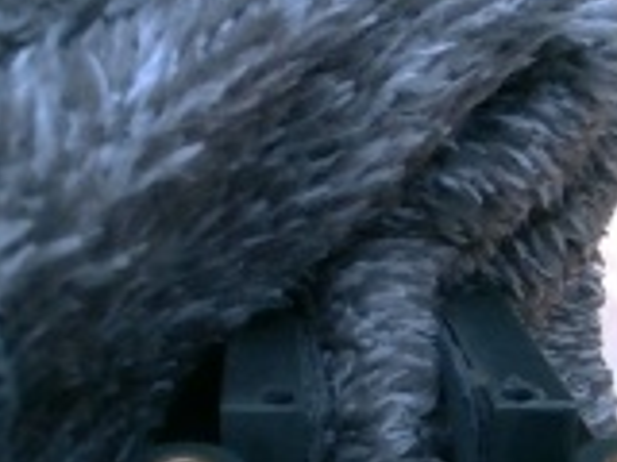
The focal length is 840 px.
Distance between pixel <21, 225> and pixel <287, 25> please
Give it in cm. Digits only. 3.1
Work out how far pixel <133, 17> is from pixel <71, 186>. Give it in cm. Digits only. 1.8
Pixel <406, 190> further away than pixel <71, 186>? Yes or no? yes
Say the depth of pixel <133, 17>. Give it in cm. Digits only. 7.7
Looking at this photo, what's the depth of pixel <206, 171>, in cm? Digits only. 7.6
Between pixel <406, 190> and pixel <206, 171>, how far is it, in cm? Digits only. 2.5
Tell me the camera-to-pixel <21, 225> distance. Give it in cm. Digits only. 6.8
